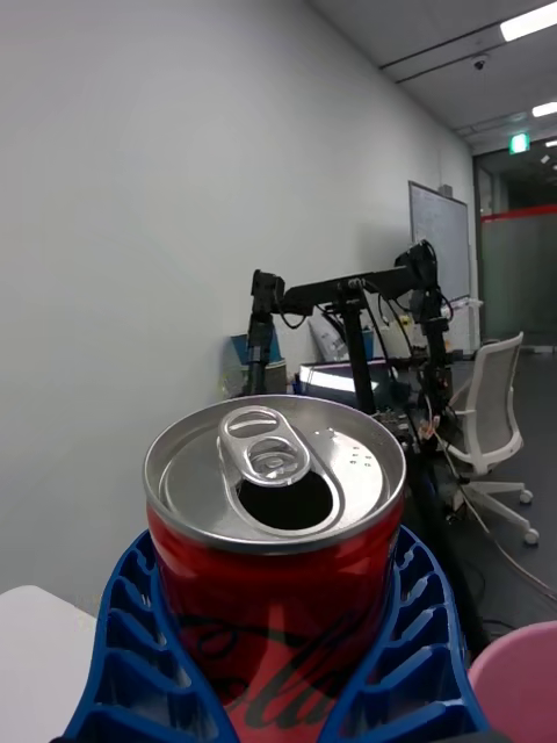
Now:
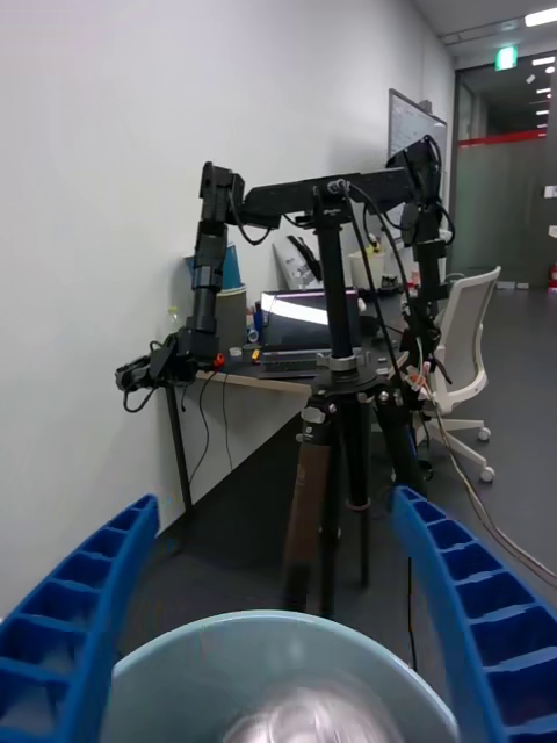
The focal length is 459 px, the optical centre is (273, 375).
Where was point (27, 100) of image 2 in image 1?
[108, 219]
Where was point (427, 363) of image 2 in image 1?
[437, 417]
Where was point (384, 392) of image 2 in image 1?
[404, 443]
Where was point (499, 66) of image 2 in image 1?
[513, 151]
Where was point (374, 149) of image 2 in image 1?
[398, 231]
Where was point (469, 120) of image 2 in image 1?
[490, 197]
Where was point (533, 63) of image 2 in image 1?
[546, 145]
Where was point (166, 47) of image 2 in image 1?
[215, 167]
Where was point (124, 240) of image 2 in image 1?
[180, 324]
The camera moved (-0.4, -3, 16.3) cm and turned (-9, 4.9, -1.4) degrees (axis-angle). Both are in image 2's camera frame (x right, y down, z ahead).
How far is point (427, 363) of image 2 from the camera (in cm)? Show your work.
In image 1: (437, 417)
Lens distortion: small
With the camera's turn undone = (437, 417) rotated by (9, -4.9, 1.4) degrees = (393, 348)
Parallax in x = 393 - 427 = -34 px
Pixels from centre = 393 - 273 = 120 px
Depth = (focal length × move right - pixels from centre × move ahead) / parallax = (459 × (-0.4) - 120 × 16.3) / (-34) = (-183.6 - 1956) / (-34) = -2139.6 / (-34) = 62.9 cm
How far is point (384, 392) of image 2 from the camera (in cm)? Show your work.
In image 1: (404, 443)
Lens distortion: small
With the camera's turn undone = (404, 443) rotated by (9, -4.9, 1.4) degrees = (360, 372)
Parallax in x = 360 - 384 = -24 px
Pixels from centre = 360 - 273 = 87 px
Depth = (focal length × move right - pixels from centre × move ahead) / parallax = (459 × (-0.4) - 87 × 16.3) / (-24) = (-183.6 - 1418.1) / (-24) = -1601.7 / (-24) = 66.7 cm
